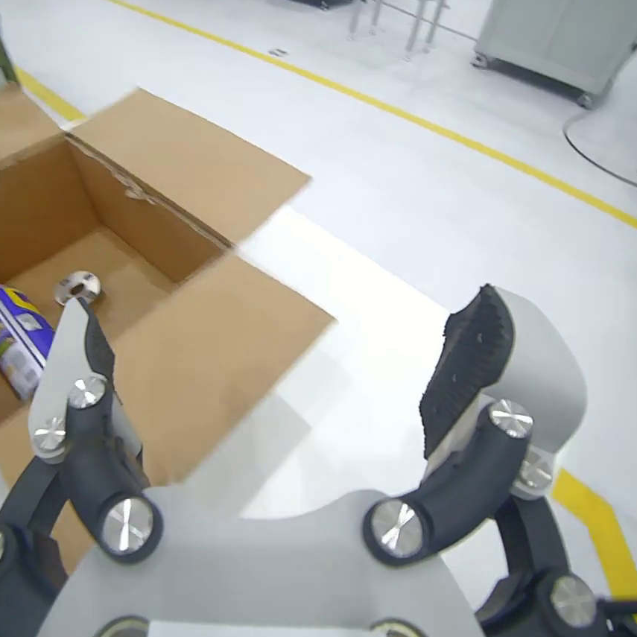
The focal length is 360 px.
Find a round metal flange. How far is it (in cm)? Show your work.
Pixel: (83, 284)
Endpoints: (55, 288), (101, 286)
Apparent size = sqrt((101 - 55)**2 + (288 - 286)**2) = 46 px
Actual size ~ 6.1 cm
Distance from the camera = focal length * actual size / apparent size = 360 * 6.1 / 46 = 47.7 cm
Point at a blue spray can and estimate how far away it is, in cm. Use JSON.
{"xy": [7, 322], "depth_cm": 37.7}
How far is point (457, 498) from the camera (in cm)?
6.0
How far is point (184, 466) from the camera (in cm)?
21.5
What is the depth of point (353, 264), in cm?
53.1
